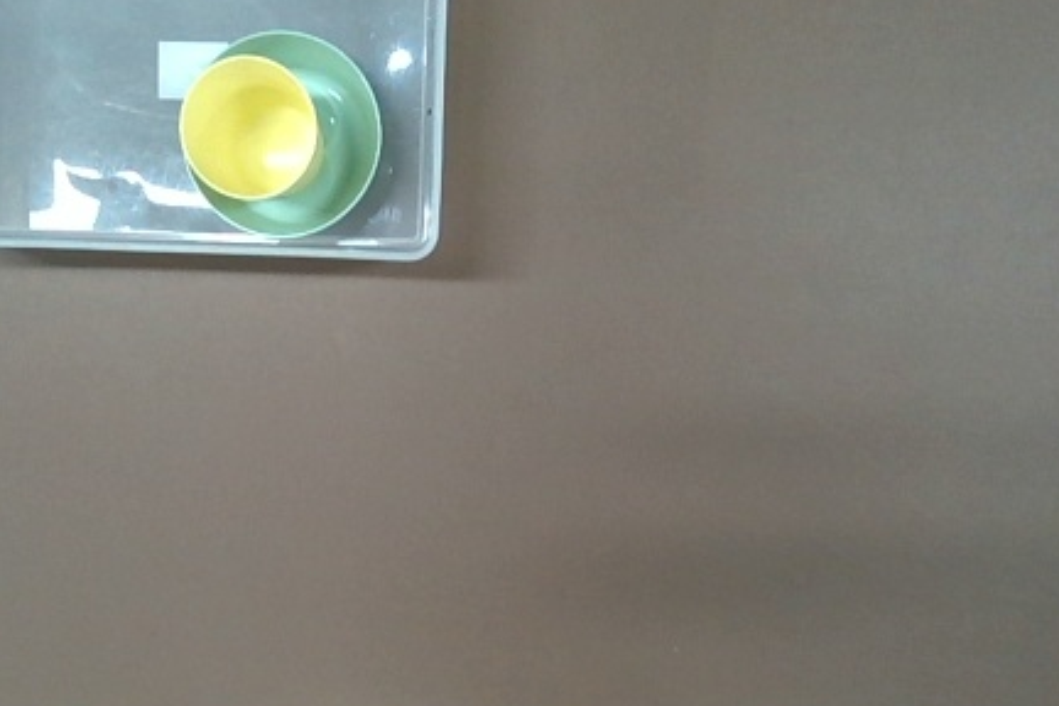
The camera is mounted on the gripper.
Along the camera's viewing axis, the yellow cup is 52.6 centimetres out.
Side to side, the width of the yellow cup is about 7.5 centimetres.
